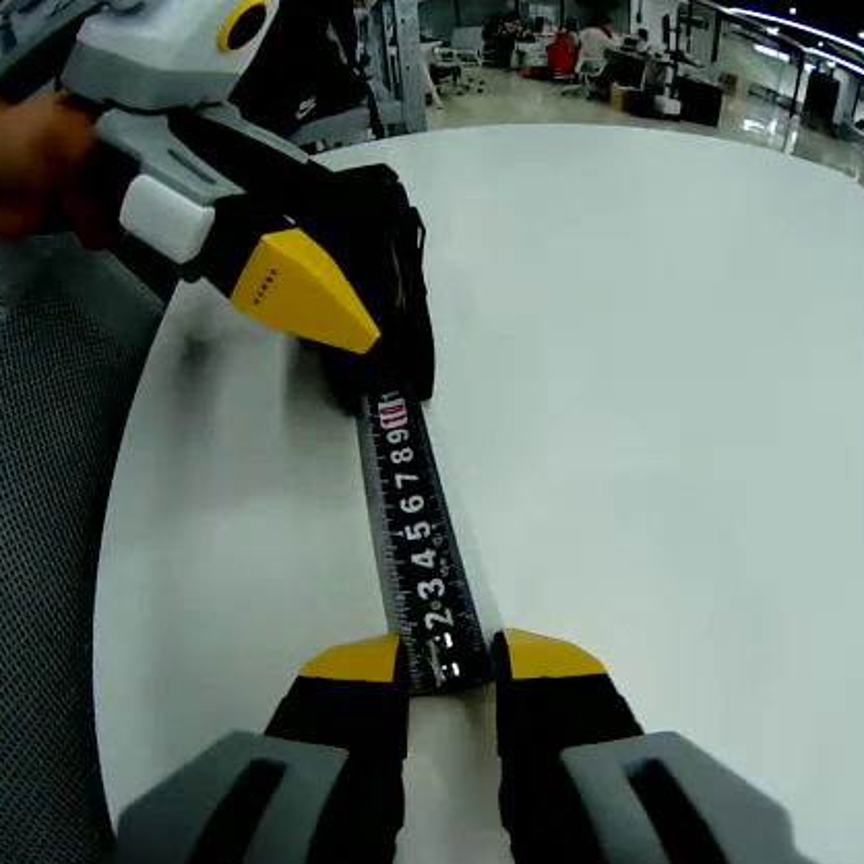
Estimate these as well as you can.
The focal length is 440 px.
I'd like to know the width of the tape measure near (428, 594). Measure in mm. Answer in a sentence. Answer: The tape measure near (428, 594) is approximately 24mm in width.
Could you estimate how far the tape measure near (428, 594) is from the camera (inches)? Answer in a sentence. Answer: The tape measure near (428, 594) has a depth from the camera of 4.7in.
